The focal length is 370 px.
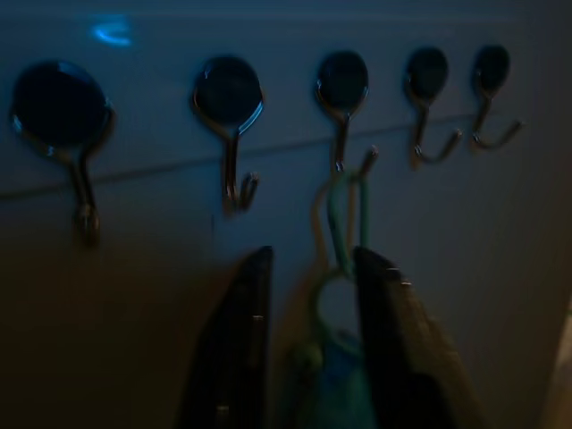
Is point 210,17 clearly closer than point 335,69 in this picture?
Yes

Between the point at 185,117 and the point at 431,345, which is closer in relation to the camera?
the point at 431,345

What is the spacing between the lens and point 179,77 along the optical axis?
0.101 m

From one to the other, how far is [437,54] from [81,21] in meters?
0.126

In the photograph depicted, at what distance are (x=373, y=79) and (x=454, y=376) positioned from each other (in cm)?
10.8

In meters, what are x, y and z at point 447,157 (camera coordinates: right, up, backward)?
(0.075, 0.026, -0.171)

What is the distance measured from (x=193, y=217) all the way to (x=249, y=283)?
3.6cm

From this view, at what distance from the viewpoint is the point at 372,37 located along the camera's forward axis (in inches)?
5.21

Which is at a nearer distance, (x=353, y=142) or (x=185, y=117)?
(x=185, y=117)

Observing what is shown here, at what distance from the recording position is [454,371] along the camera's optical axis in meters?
0.065

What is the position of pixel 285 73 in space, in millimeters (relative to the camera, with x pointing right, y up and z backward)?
(-1, 45, -117)

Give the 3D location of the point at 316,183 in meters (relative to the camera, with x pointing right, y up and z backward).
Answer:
(0.010, 0.011, -0.135)

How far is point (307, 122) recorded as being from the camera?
127 mm

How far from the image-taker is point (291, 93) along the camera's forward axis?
0.121 metres

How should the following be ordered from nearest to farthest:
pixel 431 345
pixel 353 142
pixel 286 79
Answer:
pixel 431 345, pixel 286 79, pixel 353 142

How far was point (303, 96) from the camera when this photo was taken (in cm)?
12.3

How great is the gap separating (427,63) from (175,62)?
0.100 m

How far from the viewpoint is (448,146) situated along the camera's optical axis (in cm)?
16.9

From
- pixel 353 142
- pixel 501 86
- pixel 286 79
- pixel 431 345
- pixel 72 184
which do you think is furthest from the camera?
pixel 501 86

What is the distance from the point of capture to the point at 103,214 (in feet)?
0.327

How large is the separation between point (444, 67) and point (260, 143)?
8.8 cm

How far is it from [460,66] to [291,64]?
8.7cm

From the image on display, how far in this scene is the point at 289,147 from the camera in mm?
125
